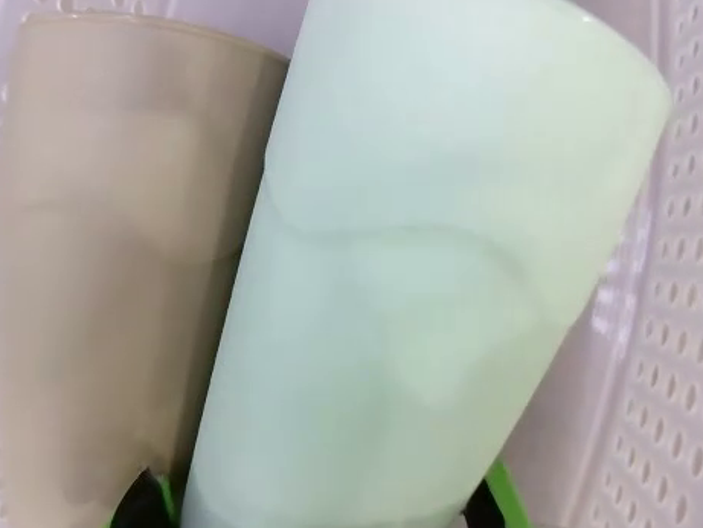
Do you see a mint-green cup anywhere? Answer yes or no. Yes.
depth from camera for pixel (x=166, y=63)
Report lengths in cm. ~10.1 centimeters.
Is pixel (x=680, y=49) in front of pixel (x=496, y=214), as seen from the camera? Answer yes or no. No.
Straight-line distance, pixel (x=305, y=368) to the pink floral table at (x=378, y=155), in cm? I don't see the pink floral table anywhere in the frame.
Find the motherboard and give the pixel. I can't see the motherboard here.
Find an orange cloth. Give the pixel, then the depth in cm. I don't see an orange cloth.
